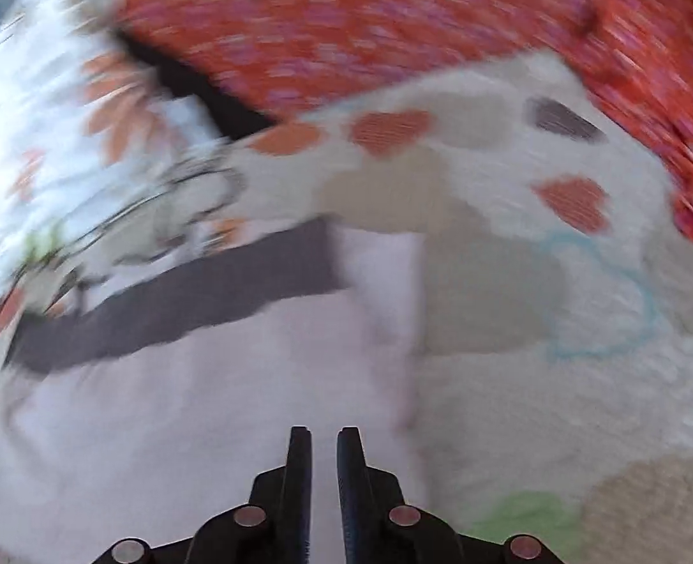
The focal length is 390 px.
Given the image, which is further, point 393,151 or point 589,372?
point 393,151

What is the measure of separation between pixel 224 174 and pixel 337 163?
0.13 m

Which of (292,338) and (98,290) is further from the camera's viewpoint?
(98,290)

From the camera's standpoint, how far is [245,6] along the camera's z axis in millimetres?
370

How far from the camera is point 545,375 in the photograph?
0.602 feet

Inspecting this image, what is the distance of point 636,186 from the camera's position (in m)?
0.24

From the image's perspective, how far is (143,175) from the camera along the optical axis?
0.41 m

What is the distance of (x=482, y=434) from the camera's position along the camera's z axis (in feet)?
0.57

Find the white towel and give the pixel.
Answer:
(173, 407)

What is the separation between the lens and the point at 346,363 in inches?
8.13

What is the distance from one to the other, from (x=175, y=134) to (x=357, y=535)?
1.562 feet

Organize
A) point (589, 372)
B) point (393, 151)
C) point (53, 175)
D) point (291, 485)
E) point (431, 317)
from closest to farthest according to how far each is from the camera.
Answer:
point (291, 485) → point (589, 372) → point (431, 317) → point (393, 151) → point (53, 175)

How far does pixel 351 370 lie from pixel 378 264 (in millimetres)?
75

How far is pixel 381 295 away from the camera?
23.2 centimetres

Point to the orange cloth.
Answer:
(453, 4)

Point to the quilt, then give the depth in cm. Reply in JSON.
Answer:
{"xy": [612, 407], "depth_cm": 16.0}

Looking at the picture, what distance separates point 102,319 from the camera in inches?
11.85

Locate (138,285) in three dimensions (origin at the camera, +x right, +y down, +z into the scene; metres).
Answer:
(-0.184, -0.001, 0.312)

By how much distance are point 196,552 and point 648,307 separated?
0.25 metres

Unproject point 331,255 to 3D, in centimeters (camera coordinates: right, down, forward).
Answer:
(-1.0, -1.8, 25.6)
